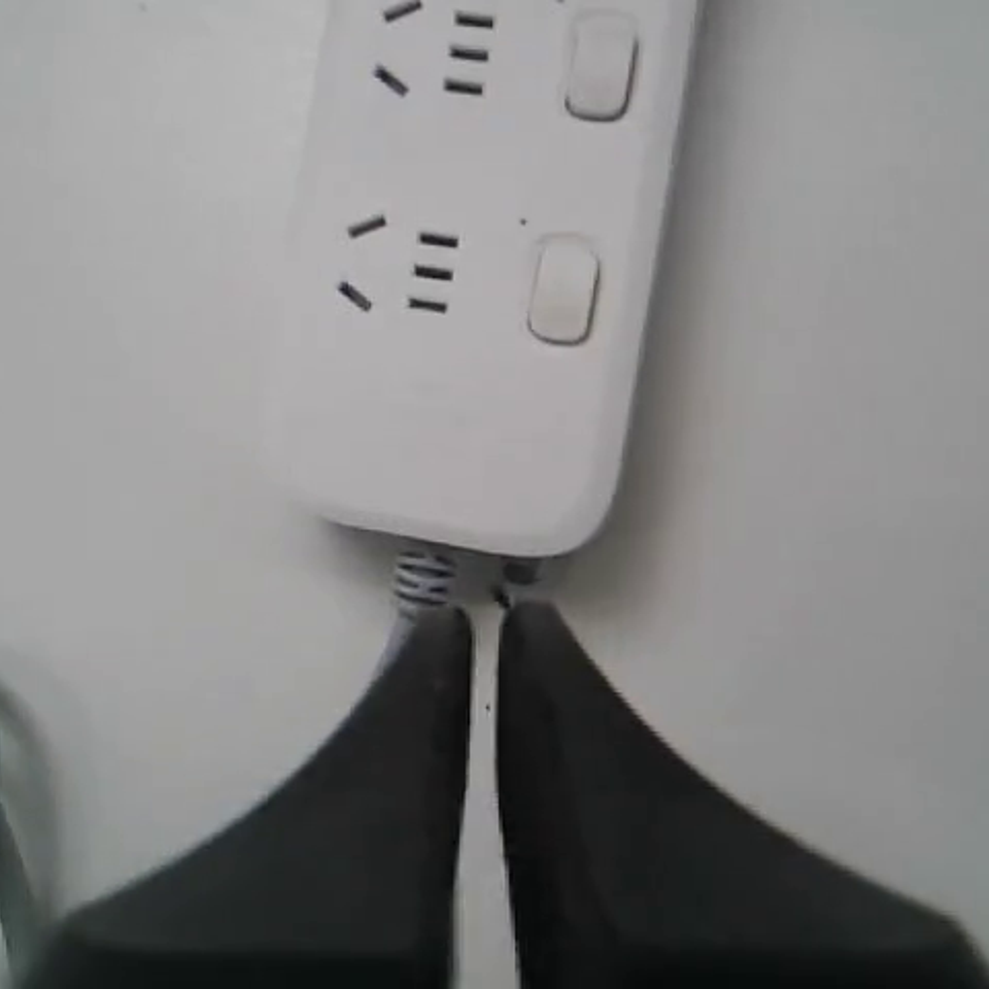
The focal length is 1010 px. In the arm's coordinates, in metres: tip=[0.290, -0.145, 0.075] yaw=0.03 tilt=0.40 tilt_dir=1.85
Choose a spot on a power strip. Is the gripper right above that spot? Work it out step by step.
Power strip: pixel (489, 163)
Where the gripper would land: (530, 613)
Gap right in the picture ≈ -0.006 m
Gap up in the picture ≈ 0.086 m
Picture right, in the arm's axes = (cos(yaw), sin(yaw)) = (cos(0.03), sin(0.03)) = (1.000, 0.030)
Picture up, in the arm's axes = (-sin(yaw), cos(yaw)) = (-0.030, 1.000)
Move = gap right × picture right + gap up × picture up = -0.006 × (1.000, 0.030) + 0.086 × (-0.030, 1.000) = (-0.009, 0.086) m
New position = tip + move = (0.290, -0.145) + (-0.009, 0.086) = (0.281, -0.059) m
Distance to move = √((-0.009)² + 0.086²) = 0.086 m
Lined up (within 0.02 m)? 0.086 ≥ 0.02, so no
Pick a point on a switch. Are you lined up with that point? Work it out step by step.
Switch: pixel (602, 66)
Where the gripper would land: (530, 613)
Gap right in the picture ≈ 0.014 m
Gap up in the picture ≈ 0.104 m
Picture right, in the arm's axes = (cos(yaw), sin(yaw)) = (cos(0.03), sin(0.03)) = (1.000, 0.030)
Picture up, in the arm's axes = (-sin(yaw), cos(yaw)) = (-0.030, 1.000)
Move = gap right × picture right + gap up × picture up = 0.014 × (1.000, 0.030) + 0.104 × (-0.030, 1.000) = (0.011, 0.104) m
New position = tip + move = (0.290, -0.145) + (0.011, 0.104) = (0.301, -0.041) m
Distance to move = √(0.011² + 0.104²) = 0.105 m
Lined up (within 0.02 m)? 0.105 ≥ 0.02, so no
